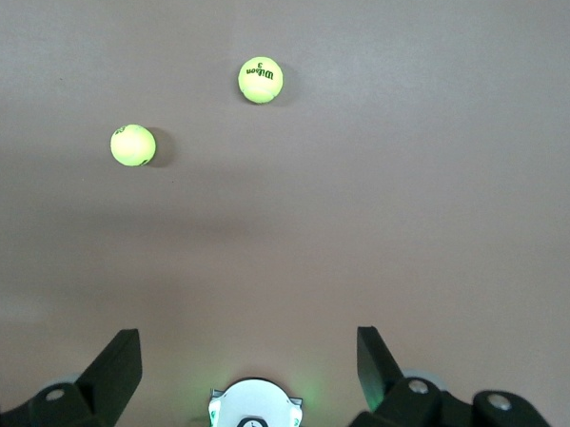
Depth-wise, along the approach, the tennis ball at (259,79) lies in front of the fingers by 15.9 in.
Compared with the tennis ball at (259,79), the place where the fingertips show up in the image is lower.
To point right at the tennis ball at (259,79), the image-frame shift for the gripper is up.
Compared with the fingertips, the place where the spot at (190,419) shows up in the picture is lower.
